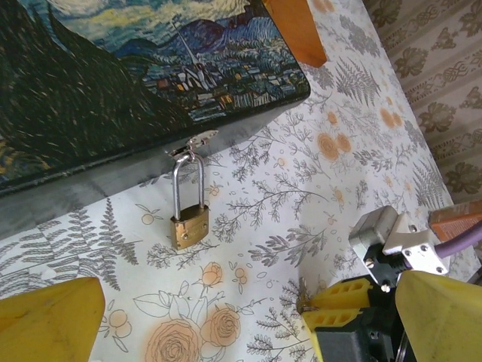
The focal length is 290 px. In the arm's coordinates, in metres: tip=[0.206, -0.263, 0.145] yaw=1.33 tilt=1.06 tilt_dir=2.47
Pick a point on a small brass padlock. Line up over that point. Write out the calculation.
Small brass padlock: pixel (190, 222)
Spot straight below the gripper: (129, 308)
Error right in the picture ≈ 0.025 m
Error up in the picture ≈ 0.056 m
Picture right, in the arm's axes = (cos(yaw), sin(yaw)) = (cos(1.33), sin(1.33)) = (0.238, 0.971)
Picture up, in the arm's axes = (-sin(yaw), cos(yaw)) = (-0.971, 0.238)
Move = error right × picture right + error up × picture up = 0.025 × (0.238, 0.971) + 0.056 × (-0.971, 0.238) = (-0.048, 0.038) m
Goal = tip + move = (0.206, -0.263) + (-0.048, 0.038) = (0.158, -0.225) m
Length of the move = √((-0.048)² + 0.038²) = 0.061 m
Lined up before the move (within 0.02 m)? 0.061 ≥ 0.02, so no
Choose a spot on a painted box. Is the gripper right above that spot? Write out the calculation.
Painted box: pixel (109, 82)
Spot straight below the gripper: (129, 308)
Error right in the picture ≈ -0.050 m
Error up in the picture ≈ 0.094 m
Picture right, in the arm's axes = (cos(yaw), sin(yaw)) = (cos(1.33), sin(1.33)) = (0.238, 0.971)
Picture up, in the arm's axes = (-sin(yaw), cos(yaw)) = (-0.971, 0.238)
Move = error right × picture right + error up × picture up = -0.050 × (0.238, 0.971) + 0.094 × (-0.971, 0.238) = (-0.103, -0.026) m
Goal = tip + move = (0.206, -0.263) + (-0.103, -0.026) = (0.103, -0.289) m
Length of the move = √((-0.103)² + (-0.026)²) = 0.106 m
Lined up (within 0.02 m)? 0.106 ≥ 0.02, so no
